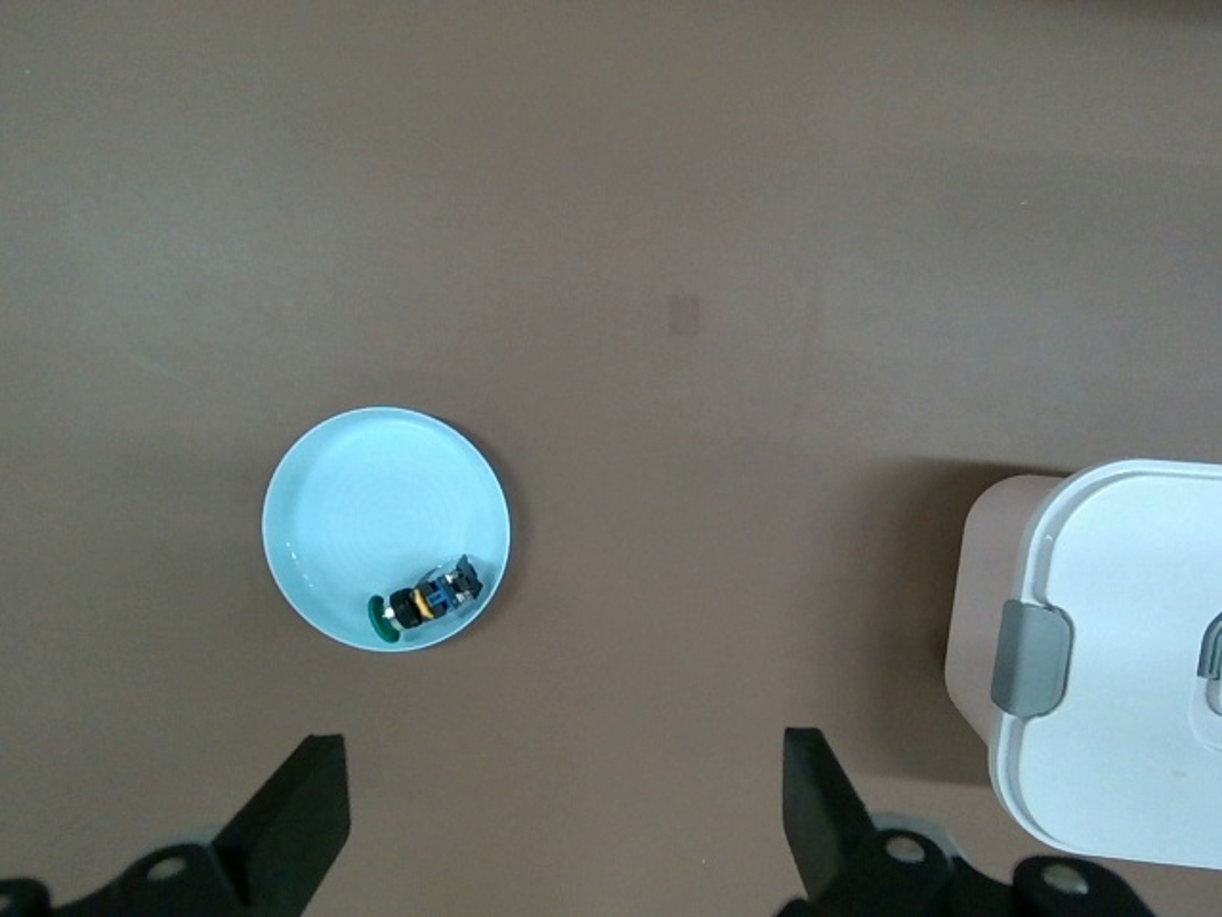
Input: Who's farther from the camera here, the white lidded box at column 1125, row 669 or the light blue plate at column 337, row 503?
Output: Measured from the camera, the farther of the white lidded box at column 1125, row 669 and the light blue plate at column 337, row 503 is the light blue plate.
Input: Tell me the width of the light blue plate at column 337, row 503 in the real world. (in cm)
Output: In reality, the light blue plate at column 337, row 503 is 18.7 cm wide.
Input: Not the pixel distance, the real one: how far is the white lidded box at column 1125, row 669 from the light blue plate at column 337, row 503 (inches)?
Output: The estimated distance from the light blue plate at column 337, row 503 to the white lidded box at column 1125, row 669 is 21.0 in.
